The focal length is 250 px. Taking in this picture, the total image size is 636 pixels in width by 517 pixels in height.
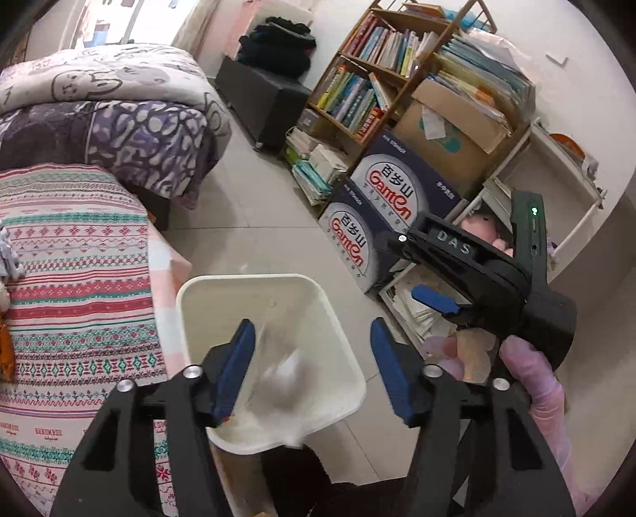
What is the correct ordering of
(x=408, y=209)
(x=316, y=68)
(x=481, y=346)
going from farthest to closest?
(x=316, y=68), (x=408, y=209), (x=481, y=346)

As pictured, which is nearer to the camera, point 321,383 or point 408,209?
point 321,383

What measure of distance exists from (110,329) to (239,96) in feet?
5.405

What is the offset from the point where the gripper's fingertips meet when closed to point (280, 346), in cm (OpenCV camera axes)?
(-6.7, 13.3, 34.5)

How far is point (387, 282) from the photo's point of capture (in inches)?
33.76

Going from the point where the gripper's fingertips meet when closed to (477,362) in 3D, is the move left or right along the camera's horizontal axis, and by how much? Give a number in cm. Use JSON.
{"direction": "right", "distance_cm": 10.6}

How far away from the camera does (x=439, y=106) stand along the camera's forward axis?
0.560m

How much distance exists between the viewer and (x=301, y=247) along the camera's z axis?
873 mm

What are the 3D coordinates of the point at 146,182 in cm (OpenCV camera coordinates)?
(-35.4, -17.2, 41.4)

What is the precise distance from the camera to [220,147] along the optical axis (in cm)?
57.8

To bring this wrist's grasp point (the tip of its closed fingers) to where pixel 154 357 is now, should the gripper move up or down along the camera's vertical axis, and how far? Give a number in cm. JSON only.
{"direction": "down", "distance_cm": 6.4}

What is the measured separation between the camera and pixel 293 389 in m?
0.446

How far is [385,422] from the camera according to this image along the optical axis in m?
0.558

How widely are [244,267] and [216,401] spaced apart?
0.650m

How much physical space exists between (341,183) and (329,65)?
2.102 ft

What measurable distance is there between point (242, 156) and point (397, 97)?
783mm

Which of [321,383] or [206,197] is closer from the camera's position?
[321,383]

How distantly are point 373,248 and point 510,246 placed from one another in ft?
1.512

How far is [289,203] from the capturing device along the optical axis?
40.41 inches

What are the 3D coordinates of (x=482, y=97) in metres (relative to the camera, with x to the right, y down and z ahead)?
(0.511, -0.502, 0.474)

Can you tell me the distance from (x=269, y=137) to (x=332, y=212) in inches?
22.91

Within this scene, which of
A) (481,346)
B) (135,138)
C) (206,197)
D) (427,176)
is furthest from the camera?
(206,197)

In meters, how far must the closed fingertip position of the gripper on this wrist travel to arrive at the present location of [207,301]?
0.241

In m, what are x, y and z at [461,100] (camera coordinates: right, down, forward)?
(0.432, -0.474, 0.495)

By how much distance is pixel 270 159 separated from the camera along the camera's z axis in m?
1.217

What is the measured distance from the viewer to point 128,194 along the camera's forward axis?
330 millimetres

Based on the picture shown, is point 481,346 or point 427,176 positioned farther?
point 427,176
